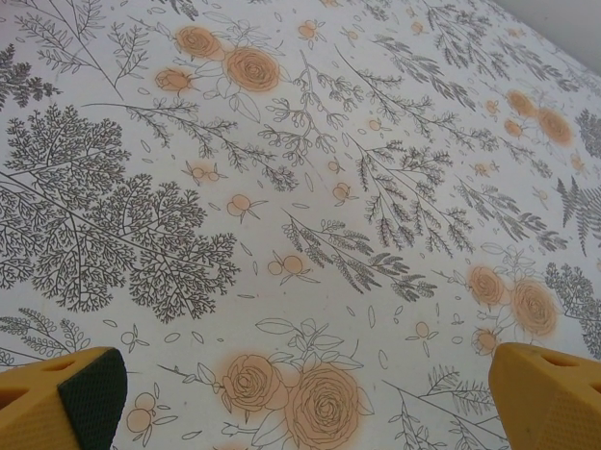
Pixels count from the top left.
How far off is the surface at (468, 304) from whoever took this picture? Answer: 25.2 centimeters
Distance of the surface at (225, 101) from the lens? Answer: 24.8 centimeters
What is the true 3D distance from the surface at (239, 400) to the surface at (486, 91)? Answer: 33.2 centimeters
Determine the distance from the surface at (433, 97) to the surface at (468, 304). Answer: 17.4 centimeters
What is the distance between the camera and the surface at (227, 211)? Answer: 22.1 centimeters
